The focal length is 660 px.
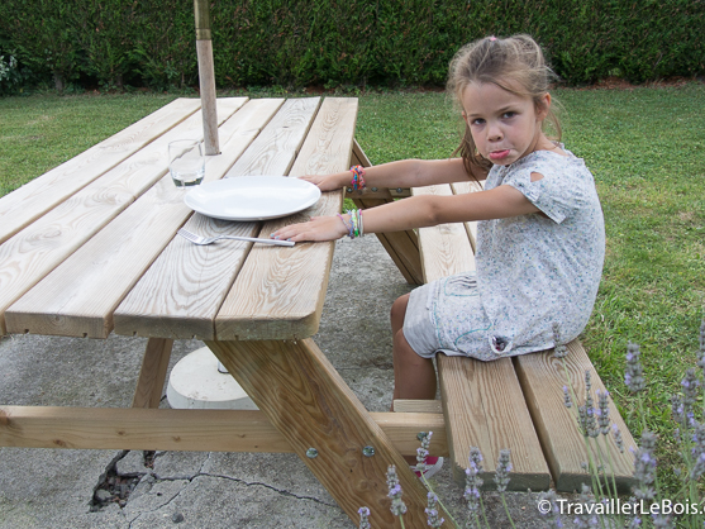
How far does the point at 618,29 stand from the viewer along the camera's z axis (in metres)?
8.36

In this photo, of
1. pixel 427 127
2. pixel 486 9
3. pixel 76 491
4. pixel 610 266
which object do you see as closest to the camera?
pixel 76 491

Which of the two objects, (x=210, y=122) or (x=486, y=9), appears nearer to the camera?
(x=210, y=122)

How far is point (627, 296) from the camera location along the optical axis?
3077mm

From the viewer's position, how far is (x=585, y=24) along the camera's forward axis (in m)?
8.29

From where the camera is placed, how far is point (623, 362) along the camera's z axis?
2579mm

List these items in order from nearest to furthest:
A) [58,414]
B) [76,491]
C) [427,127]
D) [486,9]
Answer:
[58,414] < [76,491] < [427,127] < [486,9]

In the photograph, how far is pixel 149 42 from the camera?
8.50 metres

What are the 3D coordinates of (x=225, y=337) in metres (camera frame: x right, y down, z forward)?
(-0.24, 0.14, 1.27)

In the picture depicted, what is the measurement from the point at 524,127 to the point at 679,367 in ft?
4.48

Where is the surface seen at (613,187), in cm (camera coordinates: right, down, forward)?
(188, -55, 470)

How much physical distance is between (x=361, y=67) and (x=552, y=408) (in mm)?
7640

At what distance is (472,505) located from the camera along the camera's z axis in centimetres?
108

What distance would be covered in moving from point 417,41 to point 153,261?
7567 mm

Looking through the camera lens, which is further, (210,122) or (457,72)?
(210,122)

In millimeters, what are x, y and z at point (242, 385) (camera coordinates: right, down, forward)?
(-257, 282, 1538)

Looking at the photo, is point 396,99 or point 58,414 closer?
point 58,414

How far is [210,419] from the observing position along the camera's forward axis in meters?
1.73

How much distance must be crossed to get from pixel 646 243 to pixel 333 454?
2.76m

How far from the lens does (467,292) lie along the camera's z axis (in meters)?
1.86

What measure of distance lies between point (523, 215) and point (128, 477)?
1.48 metres

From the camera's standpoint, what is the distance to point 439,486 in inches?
80.8

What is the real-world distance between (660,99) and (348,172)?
7124mm
